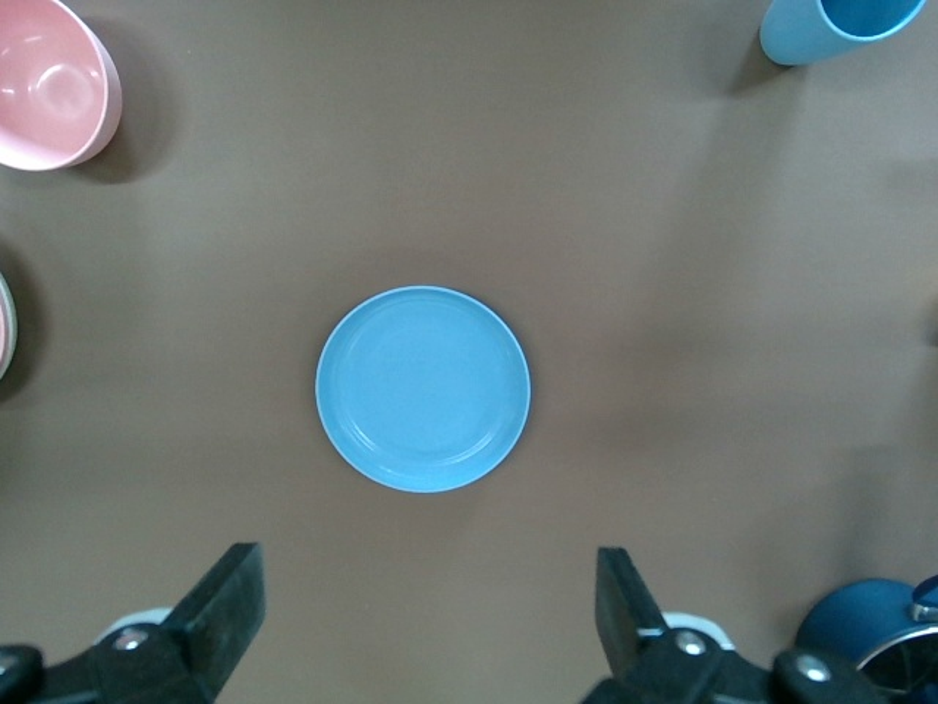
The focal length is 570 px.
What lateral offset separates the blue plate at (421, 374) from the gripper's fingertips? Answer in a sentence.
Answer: The side offset from the fingertips to the blue plate at (421, 374) works out to 34 millimetres left.
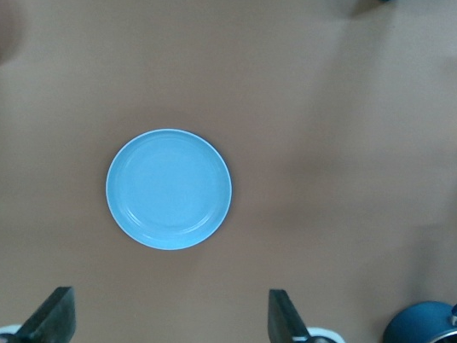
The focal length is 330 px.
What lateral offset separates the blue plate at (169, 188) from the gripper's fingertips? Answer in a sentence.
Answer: The side offset from the fingertips to the blue plate at (169, 188) works out to 30 millimetres left.
